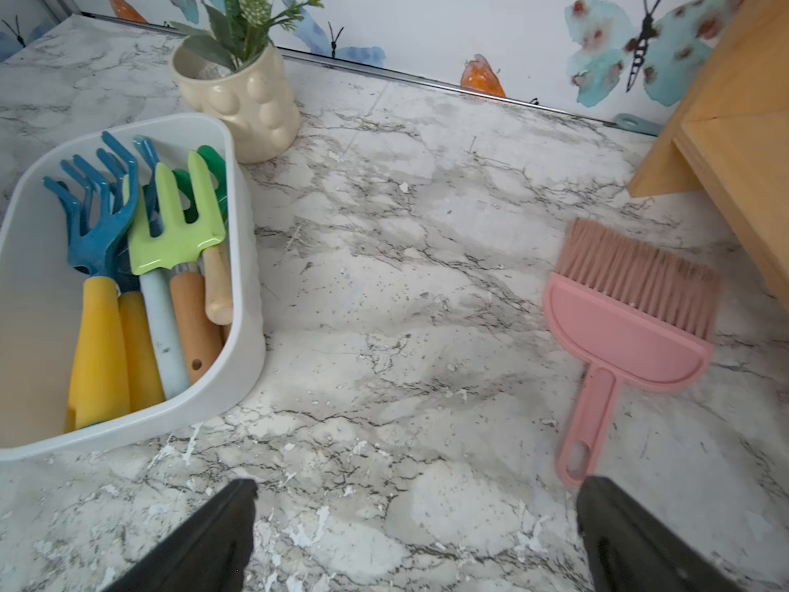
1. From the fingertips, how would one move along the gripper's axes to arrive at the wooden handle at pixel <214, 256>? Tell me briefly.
Go 0.141 m left, 0.007 m up and 0.169 m forward.
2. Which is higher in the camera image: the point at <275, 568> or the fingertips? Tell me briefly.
The fingertips are higher in the camera image.
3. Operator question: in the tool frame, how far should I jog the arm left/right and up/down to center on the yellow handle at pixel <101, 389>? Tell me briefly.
Move the gripper 0.185 m left and 0.046 m down.
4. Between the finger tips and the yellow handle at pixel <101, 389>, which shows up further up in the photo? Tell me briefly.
The yellow handle at pixel <101, 389> is further up in the photo.
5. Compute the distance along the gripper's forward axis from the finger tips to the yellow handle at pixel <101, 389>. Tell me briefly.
Roughly 0.098 m ahead of the tips.
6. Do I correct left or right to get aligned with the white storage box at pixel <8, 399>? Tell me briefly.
Left, I think.
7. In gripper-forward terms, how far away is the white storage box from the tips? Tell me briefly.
Something like 0.091 m.
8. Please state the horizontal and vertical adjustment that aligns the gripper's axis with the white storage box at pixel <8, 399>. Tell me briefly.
Shift 0.233 m left and 0.047 m down.
